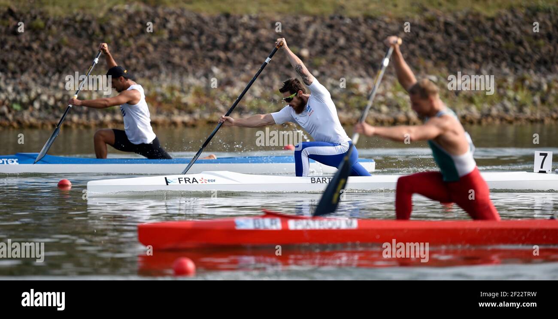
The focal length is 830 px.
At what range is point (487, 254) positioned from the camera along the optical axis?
27.3 ft

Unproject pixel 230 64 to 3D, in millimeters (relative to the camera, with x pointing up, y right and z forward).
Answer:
(4497, -2279, 39188)

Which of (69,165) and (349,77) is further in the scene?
(349,77)

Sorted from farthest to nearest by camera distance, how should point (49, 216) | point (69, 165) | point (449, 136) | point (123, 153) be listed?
point (123, 153) → point (69, 165) → point (49, 216) → point (449, 136)

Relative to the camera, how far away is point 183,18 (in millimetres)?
42719

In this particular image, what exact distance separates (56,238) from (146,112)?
660 cm

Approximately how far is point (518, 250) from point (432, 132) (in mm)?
1639

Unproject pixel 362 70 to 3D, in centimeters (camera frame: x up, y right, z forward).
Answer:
(431, 403, 4009)

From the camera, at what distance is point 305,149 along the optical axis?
12406mm

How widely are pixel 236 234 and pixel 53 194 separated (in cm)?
559

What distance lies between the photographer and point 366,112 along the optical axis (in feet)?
27.9

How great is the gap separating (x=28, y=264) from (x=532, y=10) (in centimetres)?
4489

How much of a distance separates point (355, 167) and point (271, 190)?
4.43ft

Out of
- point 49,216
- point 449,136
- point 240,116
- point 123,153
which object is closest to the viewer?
point 449,136

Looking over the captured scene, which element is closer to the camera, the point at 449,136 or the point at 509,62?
the point at 449,136

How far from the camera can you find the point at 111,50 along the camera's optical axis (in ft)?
130

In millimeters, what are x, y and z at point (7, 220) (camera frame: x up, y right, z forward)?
(-757, -3389, 10383)

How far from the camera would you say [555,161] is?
59.3 feet

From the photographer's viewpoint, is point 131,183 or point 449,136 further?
point 131,183

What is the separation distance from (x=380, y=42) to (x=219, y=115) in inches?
494

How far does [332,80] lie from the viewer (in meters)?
37.8

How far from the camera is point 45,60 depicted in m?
37.7

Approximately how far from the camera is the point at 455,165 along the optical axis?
8.24 m
